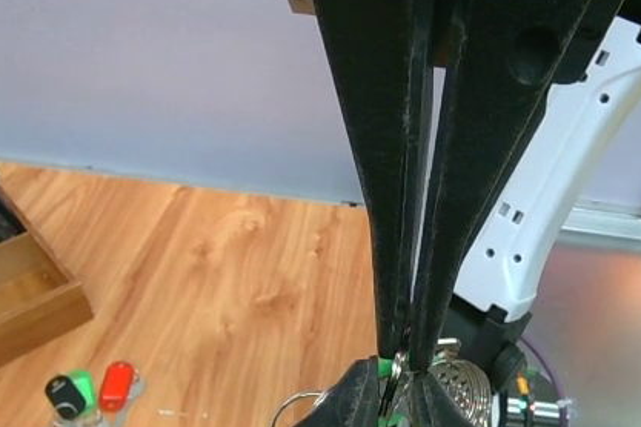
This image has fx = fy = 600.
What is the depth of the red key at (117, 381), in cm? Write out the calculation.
Actual span ~ 4.4 cm
Edge pixels: (109, 411), (123, 363)
Apparent span = sqrt((123 - 109)**2 + (411 - 363)**2) = 50 px
Depth = focal length * actual span / apparent span = 600 * 4.4 / 50 = 52.8 cm
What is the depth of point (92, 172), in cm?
75.4
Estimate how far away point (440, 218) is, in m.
0.12
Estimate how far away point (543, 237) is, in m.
0.39
